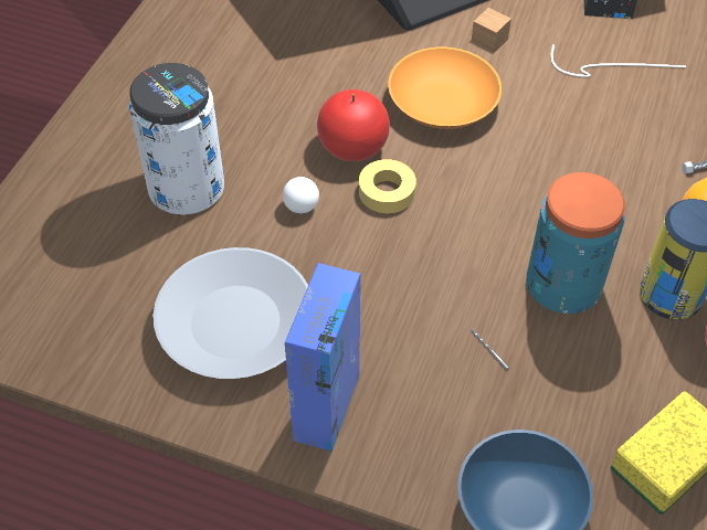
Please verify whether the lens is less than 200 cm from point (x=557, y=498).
Yes.
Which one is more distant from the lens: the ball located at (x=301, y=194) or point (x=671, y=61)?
Point (x=671, y=61).
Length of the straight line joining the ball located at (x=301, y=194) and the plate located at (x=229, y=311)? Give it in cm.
About 15.2 cm.
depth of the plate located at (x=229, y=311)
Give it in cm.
About 110.7 cm.
